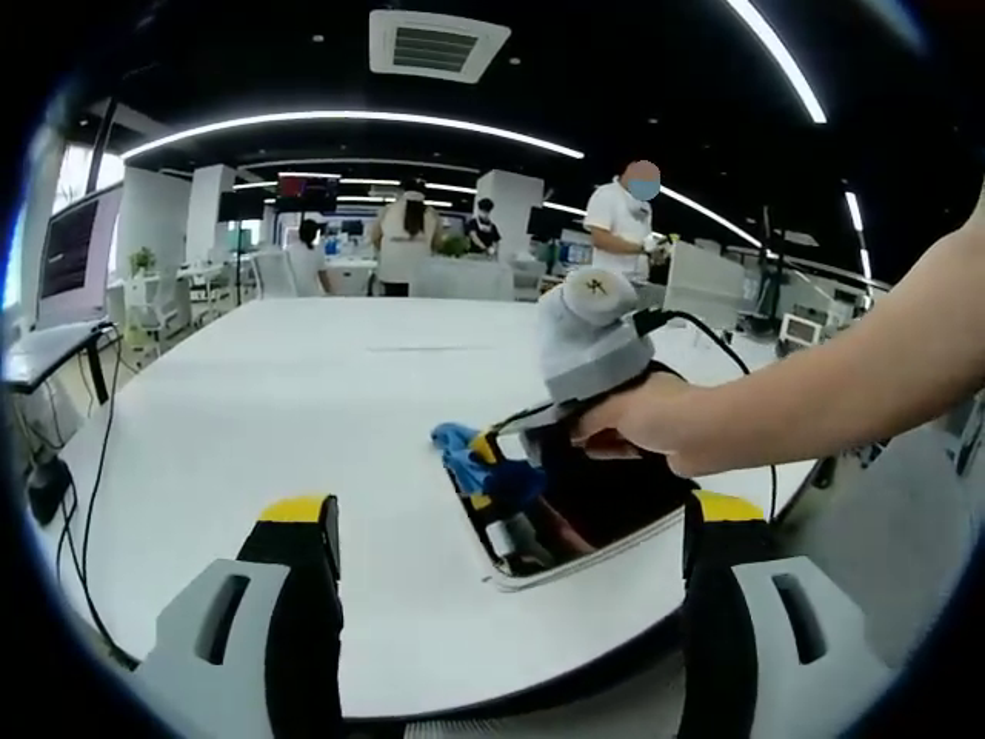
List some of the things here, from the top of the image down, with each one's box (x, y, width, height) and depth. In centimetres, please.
computer monitor: [275, 176, 62, 38], 223.5 cm
computer monitor: [528, 208, 41, 34], 429.7 cm
computer monitor: [340, 220, 25, 16], 535.5 cm
white office chair: [252, 249, 47, 50], 180.4 cm

